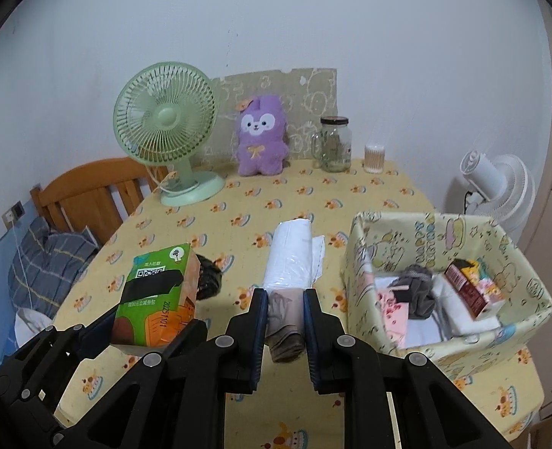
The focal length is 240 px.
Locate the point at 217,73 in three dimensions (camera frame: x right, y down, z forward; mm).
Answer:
(-170, -432, 556)

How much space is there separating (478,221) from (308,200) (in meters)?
0.323

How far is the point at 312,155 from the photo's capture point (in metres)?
0.680

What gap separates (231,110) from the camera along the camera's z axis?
0.619 metres

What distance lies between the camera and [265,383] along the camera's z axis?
184mm

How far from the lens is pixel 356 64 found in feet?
1.698

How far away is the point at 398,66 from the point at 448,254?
58.4 cm

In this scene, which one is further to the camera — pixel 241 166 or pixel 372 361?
pixel 241 166

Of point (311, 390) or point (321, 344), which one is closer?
point (321, 344)

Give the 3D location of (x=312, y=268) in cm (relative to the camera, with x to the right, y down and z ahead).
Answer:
(2.2, 2.6, 13.6)

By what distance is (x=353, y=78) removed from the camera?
0.542m

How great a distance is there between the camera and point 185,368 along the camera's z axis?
66 millimetres

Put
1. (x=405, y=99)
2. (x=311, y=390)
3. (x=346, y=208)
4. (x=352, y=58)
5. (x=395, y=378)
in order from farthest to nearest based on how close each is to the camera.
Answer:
(x=405, y=99) > (x=352, y=58) > (x=346, y=208) > (x=311, y=390) > (x=395, y=378)

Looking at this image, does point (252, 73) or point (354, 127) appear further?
point (354, 127)

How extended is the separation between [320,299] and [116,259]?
1.212 ft

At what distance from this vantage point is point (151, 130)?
1.224ft

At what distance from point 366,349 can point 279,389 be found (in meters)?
0.156

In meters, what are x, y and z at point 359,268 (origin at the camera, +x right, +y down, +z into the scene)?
(0.066, 0.034, 0.175)

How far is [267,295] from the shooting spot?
0.116 metres

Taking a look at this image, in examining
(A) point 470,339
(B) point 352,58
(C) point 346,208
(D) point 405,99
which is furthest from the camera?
(D) point 405,99

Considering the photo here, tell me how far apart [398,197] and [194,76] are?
1.579 feet

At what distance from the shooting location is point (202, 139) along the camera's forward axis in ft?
1.513

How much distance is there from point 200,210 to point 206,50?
0.471 m
